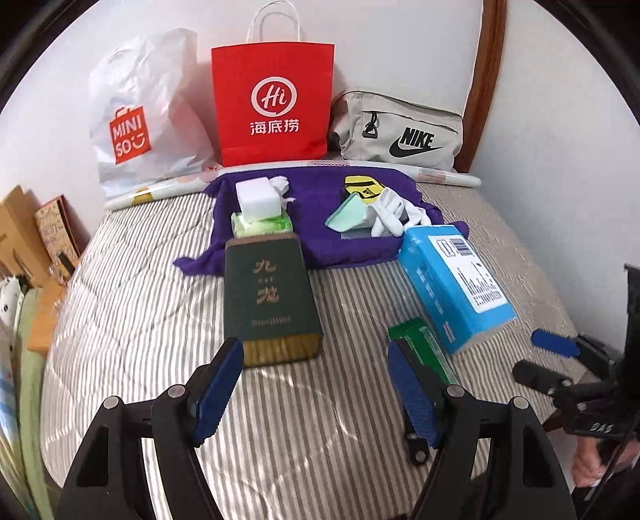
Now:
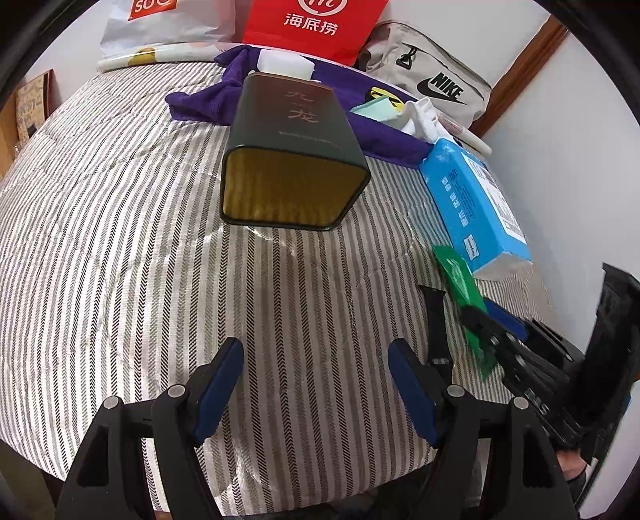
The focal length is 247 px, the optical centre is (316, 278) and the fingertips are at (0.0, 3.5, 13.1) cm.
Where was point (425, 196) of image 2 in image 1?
[404, 287]
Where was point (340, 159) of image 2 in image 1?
[299, 332]
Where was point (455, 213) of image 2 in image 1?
[432, 301]
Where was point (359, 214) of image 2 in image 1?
[338, 334]
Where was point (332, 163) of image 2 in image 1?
[291, 337]
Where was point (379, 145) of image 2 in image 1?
[352, 258]
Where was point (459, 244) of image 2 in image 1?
[439, 328]
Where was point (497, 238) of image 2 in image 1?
[467, 324]
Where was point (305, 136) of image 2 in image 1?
[271, 319]
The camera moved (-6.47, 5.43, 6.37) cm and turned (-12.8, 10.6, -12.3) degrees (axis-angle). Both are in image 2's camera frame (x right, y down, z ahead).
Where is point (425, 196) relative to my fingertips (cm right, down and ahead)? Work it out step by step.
Same point in image 1: (404, 287)
Lens distortion: too large to triangulate
Depth by eye ≈ 24.9 cm
Right of the camera ≈ 12.3 cm
Down from the camera ≈ -9.2 cm
Offset = (right, down, depth) − fingertips = (12.3, -9.2, 24.9) − (0.0, 3.5, 13.1) = (12.3, -12.7, 11.8) cm
Between the fingers? no
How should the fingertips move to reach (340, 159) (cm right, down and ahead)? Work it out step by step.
Same point in image 1: (299, 332)
Lens distortion: too large to triangulate
Depth by eye ≈ 11.5 cm
Right of the camera ≈ 1.2 cm
Down from the camera ≈ -6.0 cm
Offset = (right, down, depth) − fingertips = (1.2, -6.0, 11.5) − (0.0, 3.5, 13.1) = (1.2, -9.5, -1.6) cm
Between the fingers? no
